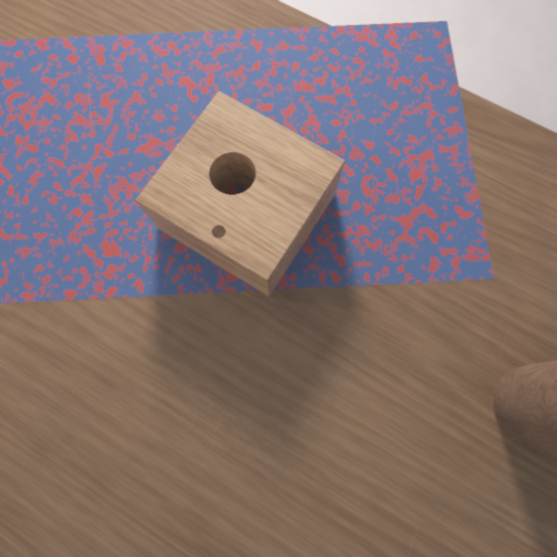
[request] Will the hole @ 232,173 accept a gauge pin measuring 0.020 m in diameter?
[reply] yes
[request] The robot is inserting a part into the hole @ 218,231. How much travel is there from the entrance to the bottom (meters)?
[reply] 0.006
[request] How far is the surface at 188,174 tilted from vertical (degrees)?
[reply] 90
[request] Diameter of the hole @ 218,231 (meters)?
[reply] 0.010
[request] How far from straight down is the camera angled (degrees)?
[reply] 14
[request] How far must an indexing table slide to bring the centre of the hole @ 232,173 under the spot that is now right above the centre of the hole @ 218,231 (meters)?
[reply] 0.047
